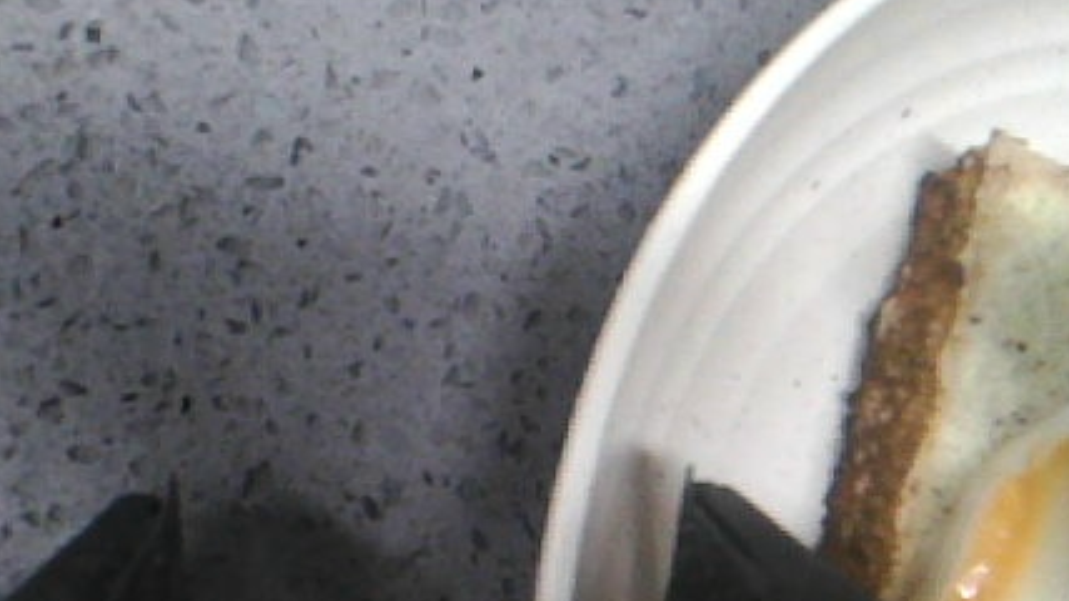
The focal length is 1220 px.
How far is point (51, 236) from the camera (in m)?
0.130
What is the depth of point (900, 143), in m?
0.153
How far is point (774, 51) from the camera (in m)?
0.159
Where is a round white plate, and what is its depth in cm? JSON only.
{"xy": [1057, 23], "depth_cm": 15.6}
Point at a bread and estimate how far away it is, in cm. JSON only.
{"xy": [997, 314], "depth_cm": 13.6}
